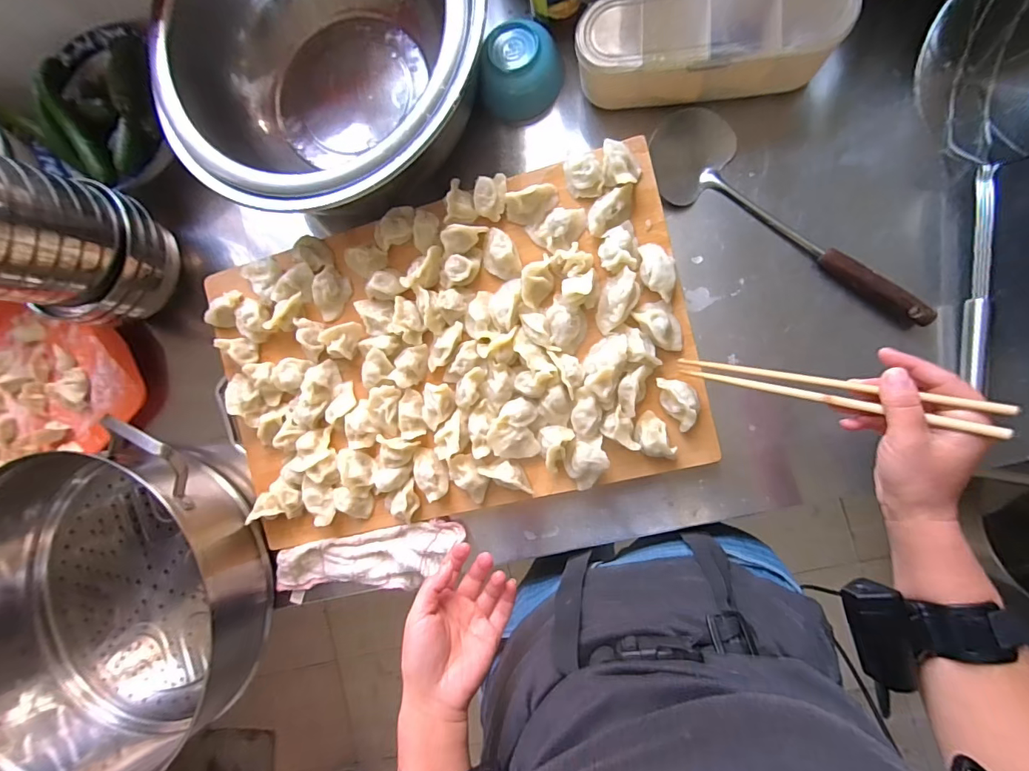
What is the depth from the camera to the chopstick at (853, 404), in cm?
38.5
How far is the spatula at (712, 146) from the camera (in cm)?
49.7
